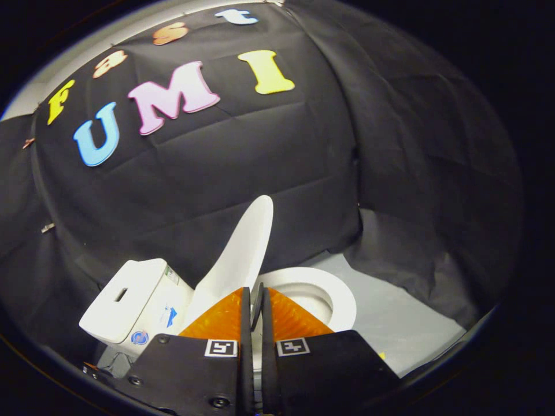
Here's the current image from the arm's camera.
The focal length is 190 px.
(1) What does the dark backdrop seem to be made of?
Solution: It seems to be made of black fabric.
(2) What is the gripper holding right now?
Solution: The gripper doesn't appear to be holding anything.
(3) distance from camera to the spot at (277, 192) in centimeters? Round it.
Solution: 76 cm
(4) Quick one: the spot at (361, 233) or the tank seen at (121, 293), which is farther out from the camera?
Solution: The spot at (361, 233)
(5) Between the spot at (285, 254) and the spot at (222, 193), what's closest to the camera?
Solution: The spot at (222, 193)
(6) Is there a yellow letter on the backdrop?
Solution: Yes, there is a yellow letter on the backdrop.
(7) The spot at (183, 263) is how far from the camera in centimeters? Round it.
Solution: 82 cm
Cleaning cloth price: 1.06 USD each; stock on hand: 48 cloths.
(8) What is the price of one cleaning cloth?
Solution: 1.06 USD
